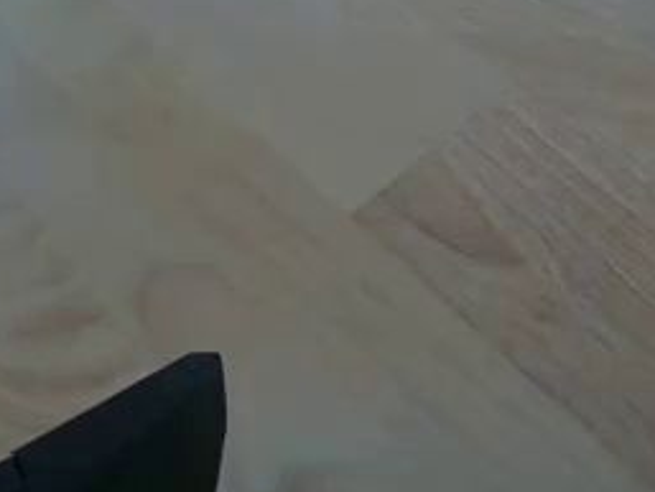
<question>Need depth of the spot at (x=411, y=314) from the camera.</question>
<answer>14.2 cm.</answer>
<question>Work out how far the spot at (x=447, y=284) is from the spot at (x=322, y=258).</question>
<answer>2.3 cm.</answer>
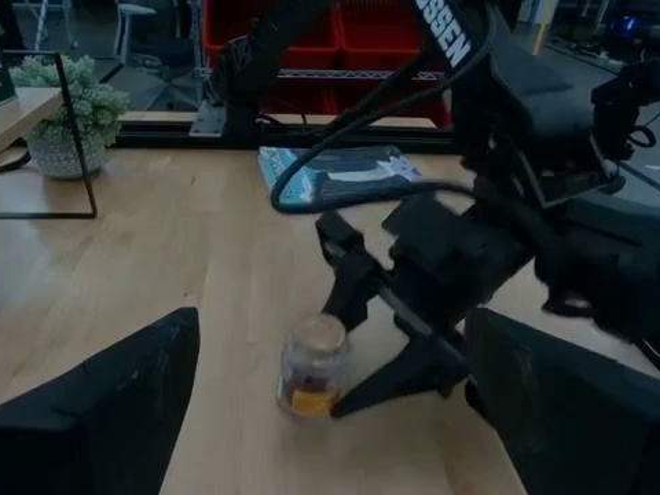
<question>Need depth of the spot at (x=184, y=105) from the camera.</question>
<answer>296.4 cm.</answer>
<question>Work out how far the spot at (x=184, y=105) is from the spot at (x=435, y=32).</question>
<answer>296.2 cm.</answer>
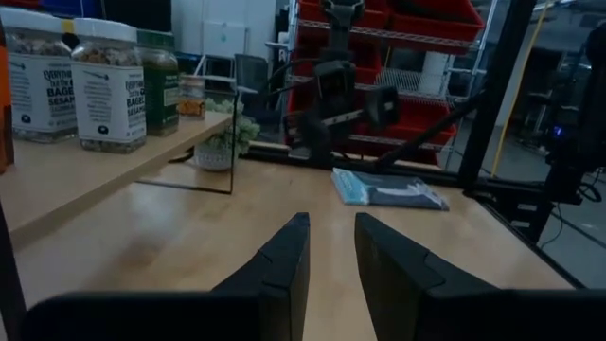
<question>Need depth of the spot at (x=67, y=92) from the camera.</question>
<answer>27.4 cm.</answer>
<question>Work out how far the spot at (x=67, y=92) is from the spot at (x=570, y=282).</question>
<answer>63.5 cm.</answer>
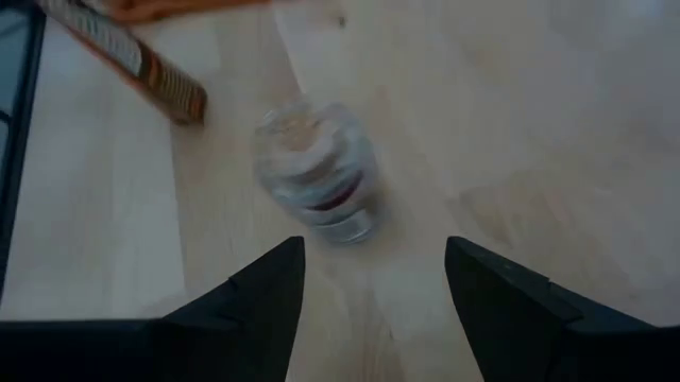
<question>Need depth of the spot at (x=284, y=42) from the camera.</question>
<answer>21.5 cm.</answer>
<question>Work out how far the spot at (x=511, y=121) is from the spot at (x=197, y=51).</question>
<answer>20.4 cm.</answer>
